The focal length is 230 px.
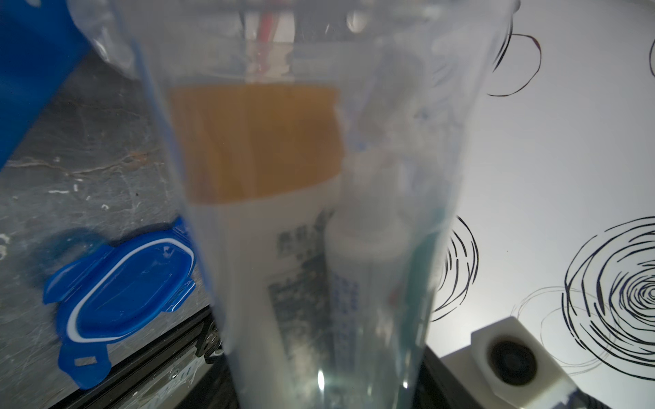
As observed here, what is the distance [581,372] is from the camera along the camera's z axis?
0.500m

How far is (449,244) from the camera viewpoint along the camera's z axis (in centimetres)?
57.0

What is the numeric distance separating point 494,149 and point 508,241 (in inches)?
7.98

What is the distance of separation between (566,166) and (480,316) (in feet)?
1.201

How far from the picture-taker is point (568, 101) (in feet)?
1.542

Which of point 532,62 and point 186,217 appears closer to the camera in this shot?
point 186,217

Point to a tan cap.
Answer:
(254, 141)

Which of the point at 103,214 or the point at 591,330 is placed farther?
the point at 591,330

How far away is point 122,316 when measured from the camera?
16.8cm

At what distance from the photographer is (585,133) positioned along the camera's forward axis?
468mm

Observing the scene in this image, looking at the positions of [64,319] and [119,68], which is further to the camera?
[64,319]

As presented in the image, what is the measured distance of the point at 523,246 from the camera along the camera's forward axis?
1.711ft

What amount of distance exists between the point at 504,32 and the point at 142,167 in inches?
27.06

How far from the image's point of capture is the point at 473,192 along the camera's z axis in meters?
0.541

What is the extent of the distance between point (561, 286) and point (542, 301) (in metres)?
0.048

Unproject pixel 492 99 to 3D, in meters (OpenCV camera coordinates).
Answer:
(0.374, -0.227, 0.512)

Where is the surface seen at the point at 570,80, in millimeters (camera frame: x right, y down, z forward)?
(500, -243, 466)

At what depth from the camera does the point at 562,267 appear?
1.649 ft
